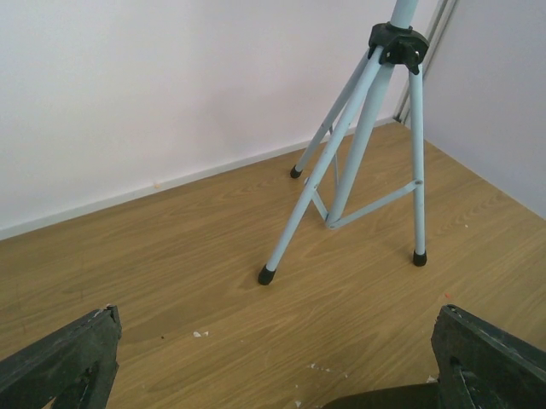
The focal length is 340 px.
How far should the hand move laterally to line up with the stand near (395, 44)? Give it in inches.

right 4.5

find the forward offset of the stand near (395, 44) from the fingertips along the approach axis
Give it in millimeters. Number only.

271

